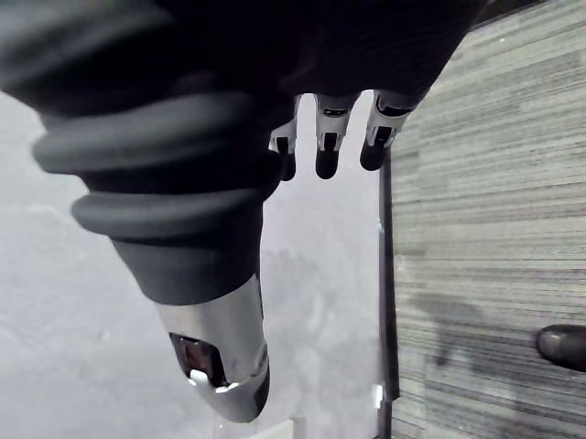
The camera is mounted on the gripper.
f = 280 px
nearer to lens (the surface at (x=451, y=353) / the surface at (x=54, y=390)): surface at (x=54, y=390)
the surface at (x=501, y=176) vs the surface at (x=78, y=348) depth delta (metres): 0.348
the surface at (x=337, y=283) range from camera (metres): 0.464
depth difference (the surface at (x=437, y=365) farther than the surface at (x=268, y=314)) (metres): 0.205
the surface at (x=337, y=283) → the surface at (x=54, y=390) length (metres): 0.372
